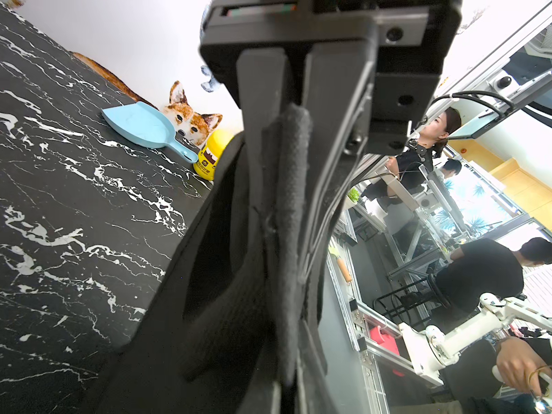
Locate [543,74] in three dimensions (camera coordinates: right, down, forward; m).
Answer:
(0.570, -0.265, 0.452)

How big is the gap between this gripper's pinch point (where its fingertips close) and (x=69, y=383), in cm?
32.0

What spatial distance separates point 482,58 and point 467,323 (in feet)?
2.42

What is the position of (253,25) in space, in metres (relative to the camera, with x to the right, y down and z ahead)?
(-0.008, -0.062, 0.084)

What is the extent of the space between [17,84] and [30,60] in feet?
0.26

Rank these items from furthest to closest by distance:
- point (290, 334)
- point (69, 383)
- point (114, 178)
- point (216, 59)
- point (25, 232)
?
point (114, 178) → point (25, 232) → point (69, 383) → point (216, 59) → point (290, 334)

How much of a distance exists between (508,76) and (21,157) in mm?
955

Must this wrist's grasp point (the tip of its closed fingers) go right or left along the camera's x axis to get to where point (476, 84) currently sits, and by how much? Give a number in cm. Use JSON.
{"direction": "right", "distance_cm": 49.1}

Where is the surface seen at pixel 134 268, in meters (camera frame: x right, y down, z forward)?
(-0.223, 0.090, 0.382)

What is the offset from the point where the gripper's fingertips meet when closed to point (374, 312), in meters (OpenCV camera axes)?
(0.327, 0.284, 0.674)

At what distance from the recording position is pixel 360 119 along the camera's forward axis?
73 mm

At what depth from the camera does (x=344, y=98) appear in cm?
6.8

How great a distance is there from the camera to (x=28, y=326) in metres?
0.28

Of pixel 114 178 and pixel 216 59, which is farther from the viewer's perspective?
pixel 114 178

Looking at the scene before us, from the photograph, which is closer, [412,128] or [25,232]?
[412,128]

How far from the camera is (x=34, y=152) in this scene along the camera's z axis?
38.1 cm

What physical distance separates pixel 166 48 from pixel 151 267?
50.2 centimetres

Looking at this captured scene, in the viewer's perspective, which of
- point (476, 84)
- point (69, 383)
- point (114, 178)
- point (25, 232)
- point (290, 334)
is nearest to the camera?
point (290, 334)

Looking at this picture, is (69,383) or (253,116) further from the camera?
(69,383)

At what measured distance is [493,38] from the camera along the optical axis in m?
0.50

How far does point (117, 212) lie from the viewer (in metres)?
0.42

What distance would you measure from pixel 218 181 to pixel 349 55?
0.07 metres

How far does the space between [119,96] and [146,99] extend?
0.275 ft

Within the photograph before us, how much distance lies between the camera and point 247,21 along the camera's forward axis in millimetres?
86

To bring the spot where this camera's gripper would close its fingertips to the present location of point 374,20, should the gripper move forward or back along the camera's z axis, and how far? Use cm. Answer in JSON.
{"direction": "back", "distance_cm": 2.4}

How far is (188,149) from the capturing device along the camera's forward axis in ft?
1.93

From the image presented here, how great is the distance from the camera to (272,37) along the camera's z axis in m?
0.08
